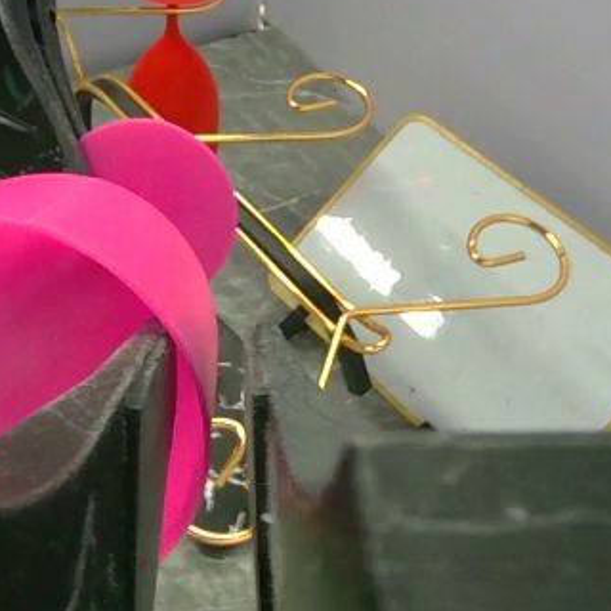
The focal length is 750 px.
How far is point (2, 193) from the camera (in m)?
0.153
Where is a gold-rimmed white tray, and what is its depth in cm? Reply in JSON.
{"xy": [571, 361], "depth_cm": 58.6}
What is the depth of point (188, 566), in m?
0.556
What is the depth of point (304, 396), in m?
0.102
